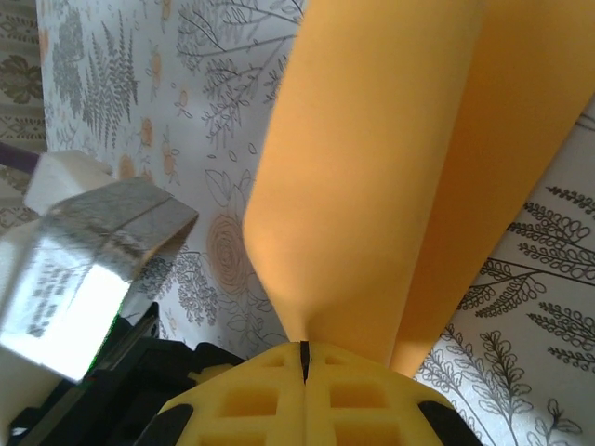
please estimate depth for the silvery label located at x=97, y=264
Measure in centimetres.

About 8.5 cm

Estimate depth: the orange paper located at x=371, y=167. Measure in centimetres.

About 7.4 cm

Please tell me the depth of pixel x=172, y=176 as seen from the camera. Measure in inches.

About 8.5 in

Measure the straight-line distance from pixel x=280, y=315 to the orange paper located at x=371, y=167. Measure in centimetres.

About 4.8 cm

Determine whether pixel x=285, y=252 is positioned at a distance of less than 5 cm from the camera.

No

